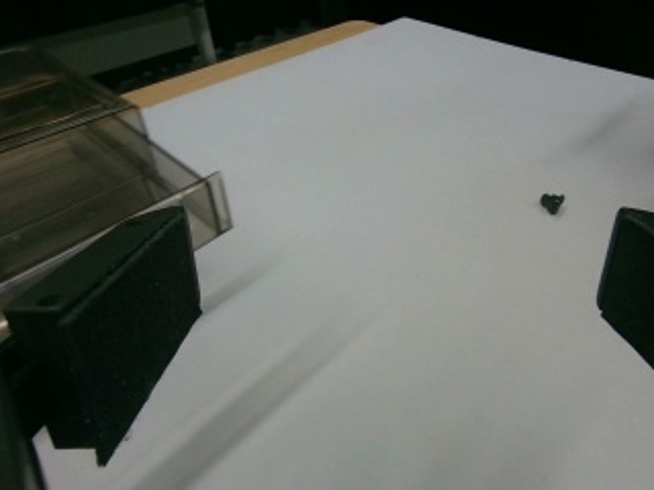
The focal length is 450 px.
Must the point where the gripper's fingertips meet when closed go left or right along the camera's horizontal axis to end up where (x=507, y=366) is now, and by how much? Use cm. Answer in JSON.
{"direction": "right", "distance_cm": 7.3}

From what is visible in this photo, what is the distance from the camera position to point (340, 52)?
1.838 feet

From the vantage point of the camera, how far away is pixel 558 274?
263 millimetres

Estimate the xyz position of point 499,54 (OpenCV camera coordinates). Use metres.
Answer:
(0.212, -0.234, 0.525)

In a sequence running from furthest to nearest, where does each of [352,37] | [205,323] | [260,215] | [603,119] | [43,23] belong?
[43,23] > [352,37] > [603,119] > [260,215] > [205,323]

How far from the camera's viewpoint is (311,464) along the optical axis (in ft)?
0.636

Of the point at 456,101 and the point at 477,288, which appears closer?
the point at 477,288

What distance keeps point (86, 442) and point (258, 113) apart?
416 millimetres

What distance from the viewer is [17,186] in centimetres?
20.7

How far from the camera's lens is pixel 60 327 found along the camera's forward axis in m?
0.062

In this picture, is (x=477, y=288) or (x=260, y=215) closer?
(x=477, y=288)

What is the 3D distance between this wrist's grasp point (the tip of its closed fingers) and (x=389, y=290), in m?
0.157

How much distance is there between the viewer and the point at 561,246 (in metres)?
0.281

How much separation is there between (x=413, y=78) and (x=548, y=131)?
0.167 m

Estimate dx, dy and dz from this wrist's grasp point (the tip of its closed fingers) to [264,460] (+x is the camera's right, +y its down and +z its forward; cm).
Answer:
(-4.7, 9.3, 8.7)

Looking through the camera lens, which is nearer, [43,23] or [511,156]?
[511,156]

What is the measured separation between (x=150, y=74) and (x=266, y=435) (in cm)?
221.7

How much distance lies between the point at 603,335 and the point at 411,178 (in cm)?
17.9

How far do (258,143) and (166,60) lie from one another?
6.444 ft

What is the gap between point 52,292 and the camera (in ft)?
0.218

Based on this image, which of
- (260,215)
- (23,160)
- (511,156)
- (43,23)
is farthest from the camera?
(43,23)

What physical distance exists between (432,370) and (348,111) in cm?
29.7

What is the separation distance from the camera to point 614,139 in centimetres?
37.1

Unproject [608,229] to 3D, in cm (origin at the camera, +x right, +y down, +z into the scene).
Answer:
(19.4, -1.1, 28.9)

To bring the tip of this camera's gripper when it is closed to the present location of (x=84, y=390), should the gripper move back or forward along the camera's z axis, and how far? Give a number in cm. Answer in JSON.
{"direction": "back", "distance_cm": 4.5}

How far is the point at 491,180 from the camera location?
13.38 inches

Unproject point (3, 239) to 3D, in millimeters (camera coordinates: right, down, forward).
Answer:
(-144, -2, 211)
